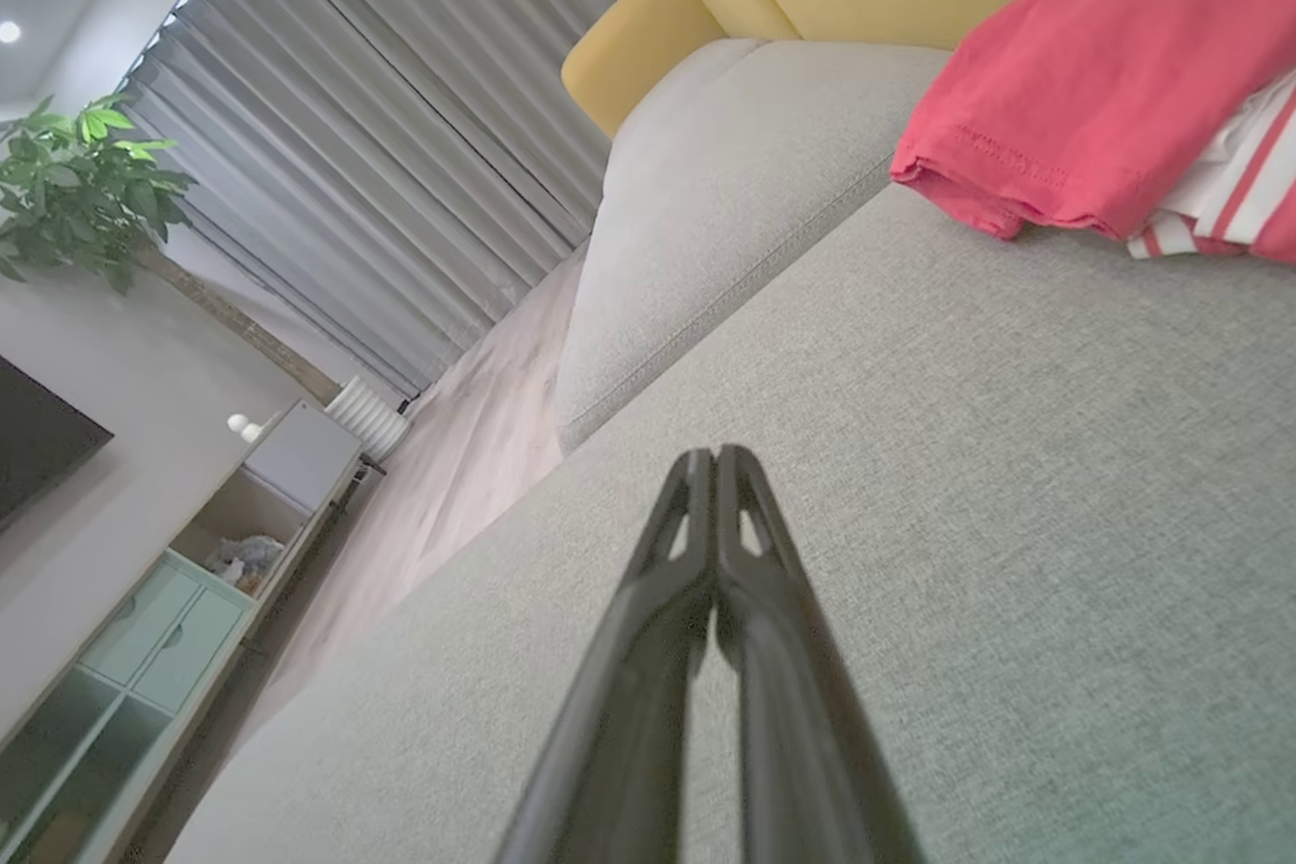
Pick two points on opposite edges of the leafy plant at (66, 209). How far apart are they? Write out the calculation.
Physical size ≈ 78.8 cm
Edges: (7, 279), (135, 129)
Apparent size = √((135 − 7)² + (279 − 129)²) = 197 px
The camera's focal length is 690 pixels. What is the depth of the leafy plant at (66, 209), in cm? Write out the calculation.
Distance = focal length × physical size / apparent size = 690 × 78.8 / 197 = 276.0 cm
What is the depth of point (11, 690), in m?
1.833
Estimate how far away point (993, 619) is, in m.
0.176
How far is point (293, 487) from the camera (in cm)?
262.2
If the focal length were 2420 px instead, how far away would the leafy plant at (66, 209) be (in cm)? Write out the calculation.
Distance = focal length × physical size / apparent size = 2420 × 78.8 / 197 = 968.0 cm
